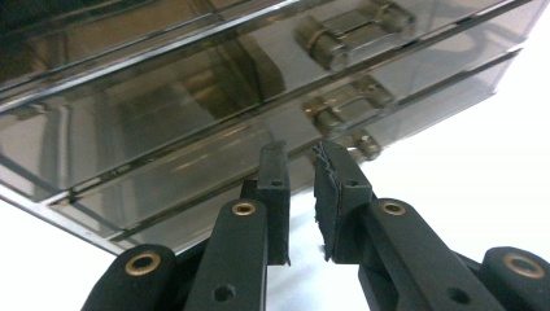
How much distance separates the camera from the point at (219, 109)? [mm] Tell me briefly. 94 mm.
what is distance of the point at (523, 209) to the camera
[mm] Tell me briefly. I'd estimate 137 mm.
Please report the distance between the lens and the point at (346, 49). [mm] Tell me briefly. Roughly 84 mm from the viewpoint.
Tell me how far into the scene the point at (291, 119) sits, measured from the camera. [mm] Tell me briefly. That's 112 mm.
